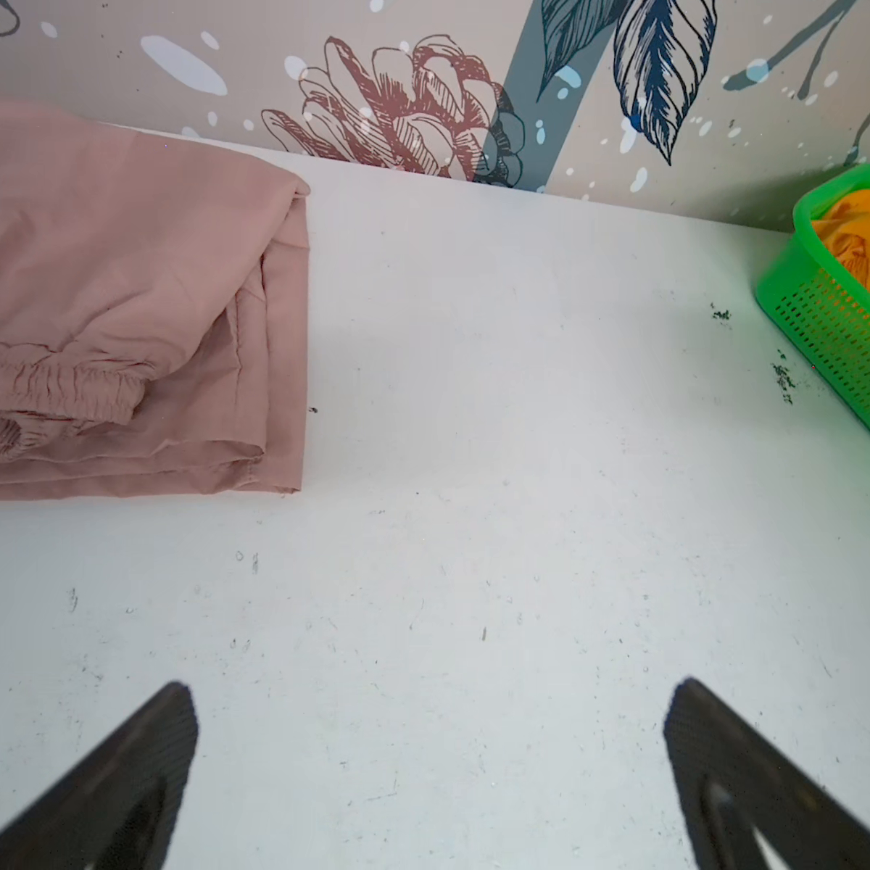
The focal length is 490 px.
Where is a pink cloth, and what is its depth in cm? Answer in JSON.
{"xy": [23, 300], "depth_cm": 30.5}
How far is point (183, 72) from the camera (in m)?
0.41
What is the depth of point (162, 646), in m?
0.28
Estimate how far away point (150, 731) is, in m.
0.08
